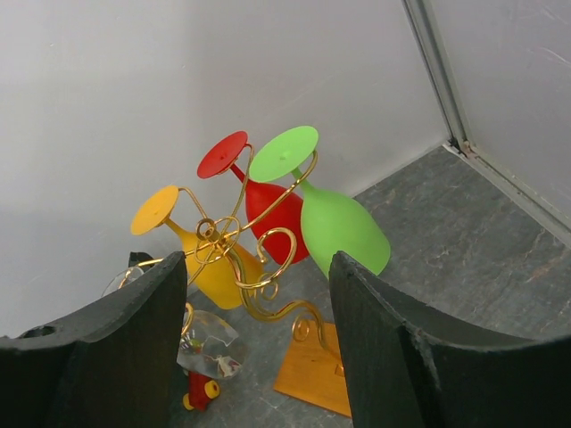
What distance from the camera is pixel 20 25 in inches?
21.21

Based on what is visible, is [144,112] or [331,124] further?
[331,124]

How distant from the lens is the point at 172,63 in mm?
611

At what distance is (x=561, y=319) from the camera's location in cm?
47.2

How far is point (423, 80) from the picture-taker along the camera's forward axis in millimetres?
712

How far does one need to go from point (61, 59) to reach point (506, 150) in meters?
0.712

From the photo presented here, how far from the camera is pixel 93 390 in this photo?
0.064 m

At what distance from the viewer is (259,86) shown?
66.0 centimetres

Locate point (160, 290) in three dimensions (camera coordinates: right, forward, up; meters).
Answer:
(-0.035, 0.105, -0.021)

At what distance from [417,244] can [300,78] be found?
0.343m

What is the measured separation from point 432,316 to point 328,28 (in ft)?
2.071

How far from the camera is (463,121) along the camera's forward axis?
28.80 inches

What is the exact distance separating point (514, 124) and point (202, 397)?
25.14 inches

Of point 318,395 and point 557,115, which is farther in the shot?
point 318,395

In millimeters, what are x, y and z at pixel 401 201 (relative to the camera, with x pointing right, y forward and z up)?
(212, 721, 22)

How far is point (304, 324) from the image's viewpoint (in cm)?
62.9

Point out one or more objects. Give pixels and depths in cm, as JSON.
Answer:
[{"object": "rack", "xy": [226, 242], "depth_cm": 37.5}]

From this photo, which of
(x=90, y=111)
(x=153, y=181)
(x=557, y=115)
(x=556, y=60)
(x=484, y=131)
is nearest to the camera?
(x=556, y=60)
